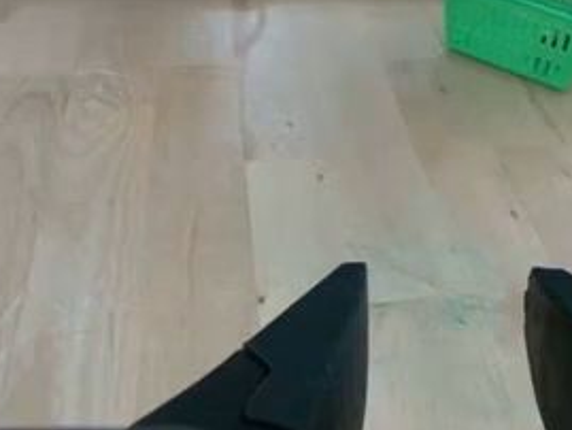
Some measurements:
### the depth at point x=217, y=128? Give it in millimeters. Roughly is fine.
384 millimeters

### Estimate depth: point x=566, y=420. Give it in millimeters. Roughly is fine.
85 millimeters

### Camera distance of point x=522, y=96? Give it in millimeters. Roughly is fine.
421 millimeters

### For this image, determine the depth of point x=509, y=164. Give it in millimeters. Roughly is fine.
371 millimeters

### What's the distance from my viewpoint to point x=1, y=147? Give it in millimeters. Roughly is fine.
365 millimeters

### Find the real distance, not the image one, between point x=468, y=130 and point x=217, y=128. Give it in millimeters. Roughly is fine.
144 millimeters

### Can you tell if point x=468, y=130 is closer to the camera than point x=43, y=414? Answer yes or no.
No

